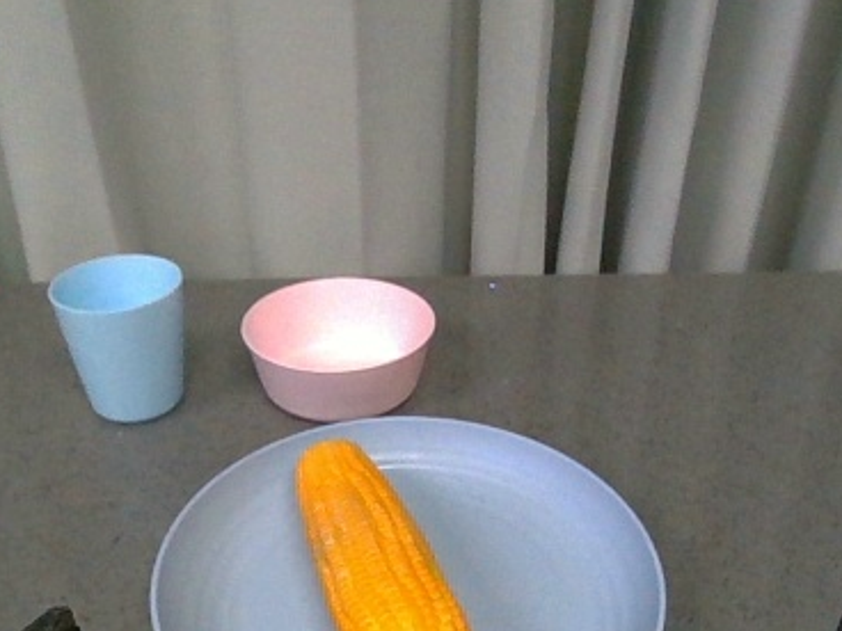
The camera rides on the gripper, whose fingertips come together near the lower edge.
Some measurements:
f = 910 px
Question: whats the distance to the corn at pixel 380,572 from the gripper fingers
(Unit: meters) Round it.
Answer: 0.27

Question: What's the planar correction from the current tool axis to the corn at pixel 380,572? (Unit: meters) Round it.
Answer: left by 0.01, down by 0.17

